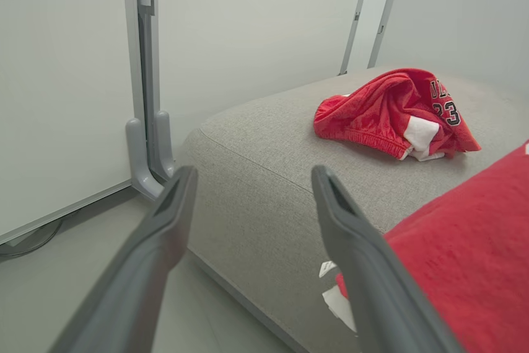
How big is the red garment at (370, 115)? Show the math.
True span ≈ 18.1 cm
Endpoints: (315, 118), (457, 111)
Span in pixels = √((457 - 315)² + (118 - 111)²) = 142 px
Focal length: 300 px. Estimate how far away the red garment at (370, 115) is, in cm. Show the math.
Distance = focal length × true span / span in pixels = 300 × 18.1 / 142 = 38.2 cm
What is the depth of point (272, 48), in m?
1.03
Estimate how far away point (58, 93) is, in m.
0.57
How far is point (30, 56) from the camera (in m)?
0.51
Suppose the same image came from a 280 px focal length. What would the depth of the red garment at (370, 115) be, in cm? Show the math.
Distance = focal length × true span / span in pixels = 280 × 18.1 / 142 = 35.7 cm
